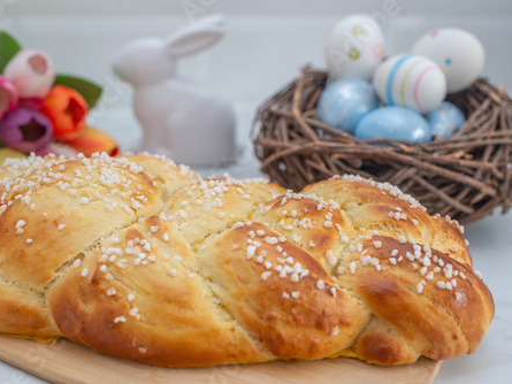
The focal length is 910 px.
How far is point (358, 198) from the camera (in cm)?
58.2
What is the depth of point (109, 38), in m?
0.970
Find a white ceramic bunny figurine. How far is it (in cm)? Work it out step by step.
Position in the image: (178, 99)
Opposite edges: (158, 39), (203, 164)
Span in pixels = √((203 - 158)² + (164 - 39)²) = 133 px
Real span ≈ 11.8 cm
Distance from the camera = focal length · real span / span in pixels = 910 · 11.8 / 133 = 80.7 cm
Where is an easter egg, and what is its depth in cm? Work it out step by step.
Position in the image: (410, 83)
Opposite edges: (374, 74), (445, 91)
Span in pixels = √((445 - 374)² + (91 - 74)²) = 73 px
Real span ≈ 5.6 cm
Distance from the camera = focal length · real span / span in pixels = 910 · 5.6 / 73 = 69.8 cm
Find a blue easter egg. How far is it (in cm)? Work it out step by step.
Position in the image: (394, 125)
Opposite edges: (358, 124), (429, 127)
Span in pixels = √((429 - 358)² + (127 - 124)²) = 71 px
Real span ≈ 5.3 cm
Distance from the camera = focal length · real span / span in pixels = 910 · 5.3 / 71 = 67.9 cm
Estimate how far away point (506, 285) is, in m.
0.635
